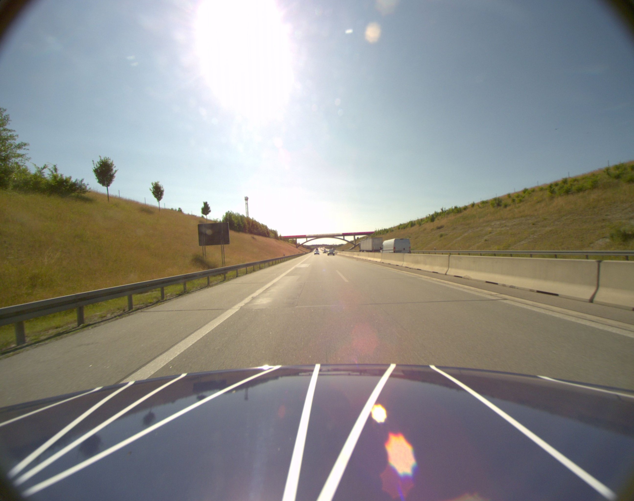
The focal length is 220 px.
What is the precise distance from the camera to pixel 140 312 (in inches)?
263

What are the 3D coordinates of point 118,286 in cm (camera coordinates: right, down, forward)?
(-919, 155, 1022)

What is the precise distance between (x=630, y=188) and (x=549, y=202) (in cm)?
961

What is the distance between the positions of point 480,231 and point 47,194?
187 feet

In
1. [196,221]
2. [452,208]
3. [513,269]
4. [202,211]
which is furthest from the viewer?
[452,208]

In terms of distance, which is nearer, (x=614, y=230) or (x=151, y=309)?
(x=151, y=309)

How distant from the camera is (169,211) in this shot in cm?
3982

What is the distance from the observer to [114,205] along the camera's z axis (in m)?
26.4

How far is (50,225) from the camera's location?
14157 millimetres

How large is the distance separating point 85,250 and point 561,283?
2156cm

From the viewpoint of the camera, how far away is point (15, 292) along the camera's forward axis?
7.70 metres

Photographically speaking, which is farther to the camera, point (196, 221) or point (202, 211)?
point (202, 211)

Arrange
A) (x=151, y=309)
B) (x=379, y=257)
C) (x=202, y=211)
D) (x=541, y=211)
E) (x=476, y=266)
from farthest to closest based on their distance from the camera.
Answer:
(x=202, y=211) > (x=541, y=211) > (x=379, y=257) > (x=476, y=266) > (x=151, y=309)

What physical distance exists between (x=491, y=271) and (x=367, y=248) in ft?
165

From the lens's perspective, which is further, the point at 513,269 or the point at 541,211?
the point at 541,211

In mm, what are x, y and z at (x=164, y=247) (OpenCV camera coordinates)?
(-13789, -465, 19920)

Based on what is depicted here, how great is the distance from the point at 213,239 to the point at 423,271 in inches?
821

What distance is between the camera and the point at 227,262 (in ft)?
84.2

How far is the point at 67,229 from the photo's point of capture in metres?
14.5

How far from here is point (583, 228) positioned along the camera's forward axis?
23457 mm

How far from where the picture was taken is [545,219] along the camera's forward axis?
99.0 ft

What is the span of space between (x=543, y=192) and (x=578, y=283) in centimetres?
4806

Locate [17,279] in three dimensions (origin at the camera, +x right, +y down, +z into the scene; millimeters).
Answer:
(-11464, 1005, 8482)
